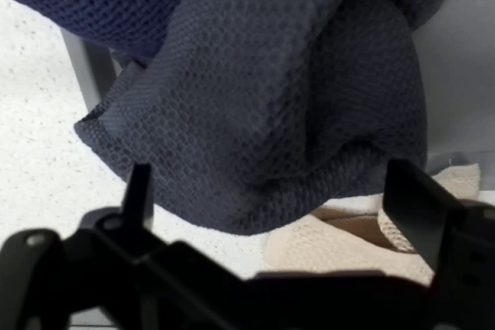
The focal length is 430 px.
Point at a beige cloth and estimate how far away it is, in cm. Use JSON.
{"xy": [337, 240], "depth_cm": 31.9}
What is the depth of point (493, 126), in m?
0.272
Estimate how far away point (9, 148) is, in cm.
33.6
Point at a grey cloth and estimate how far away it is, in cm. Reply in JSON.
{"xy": [269, 110], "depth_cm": 15.9}
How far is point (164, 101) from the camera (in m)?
0.204
